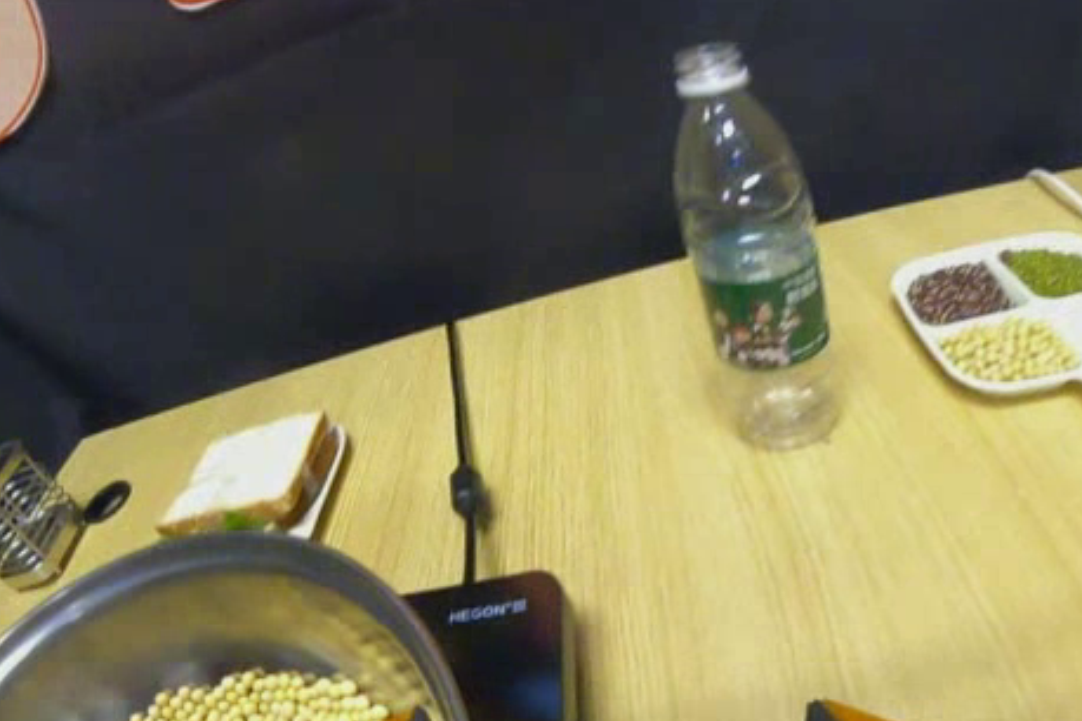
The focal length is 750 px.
depth from camera for the pot
A: 24 centimetres
B: 113 centimetres
C: 53 centimetres
-> A: 24 centimetres
How broad is the bottle?
A: 3 centimetres
B: 1 centimetre
C: 6 centimetres
-> C: 6 centimetres
How far away from the viewer does the bottle sit?
A: 56 centimetres
B: 30 centimetres
-> B: 30 centimetres
